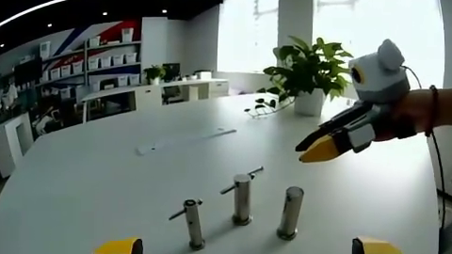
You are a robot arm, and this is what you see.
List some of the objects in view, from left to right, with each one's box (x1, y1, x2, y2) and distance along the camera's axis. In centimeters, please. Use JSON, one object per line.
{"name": "white storage bin", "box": [121, 28, 134, 42], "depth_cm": 372.1}
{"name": "white storage bin", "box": [128, 73, 140, 86], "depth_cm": 424.1}
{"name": "green potted plant", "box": [143, 65, 166, 85], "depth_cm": 289.4}
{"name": "metal T-handle tool", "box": [169, 199, 205, 250], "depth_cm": 18.0}
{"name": "metal cylinder", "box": [233, 174, 252, 225], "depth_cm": 24.1}
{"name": "green potted plant", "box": [258, 36, 352, 116], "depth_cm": 73.7}
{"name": "metal cylinder", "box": [277, 186, 304, 241], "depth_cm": 21.9}

